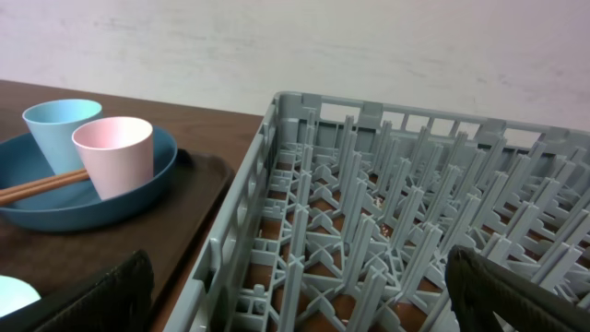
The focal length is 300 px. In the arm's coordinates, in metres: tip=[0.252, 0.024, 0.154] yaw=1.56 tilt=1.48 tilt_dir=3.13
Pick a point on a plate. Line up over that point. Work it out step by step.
Plate: at (46, 217)
Going straight down, the gripper lands: below the image
Offset right in the image ≈ -0.216 m
Offset up in the image ≈ 0.143 m
Image right, in the arm's axes = (cos(yaw), sin(yaw)) = (cos(1.56), sin(1.56)) = (0.011, 1.000)
Image up, in the arm's axes = (-sin(yaw), cos(yaw)) = (-1.000, 0.011)
Move = offset right × image right + offset up × image up = -0.216 × (0.011, 1.000) + 0.143 × (-1.000, 0.011) = (-0.145, -0.214) m
Target = tip + move = (0.252, 0.024) + (-0.145, -0.214) = (0.107, -0.190) m
Distance to move = √((-0.145)² + (-0.214)²) = 0.258 m
Already lined up (within 0.02 m)? 0.258 ≥ 0.02, so no
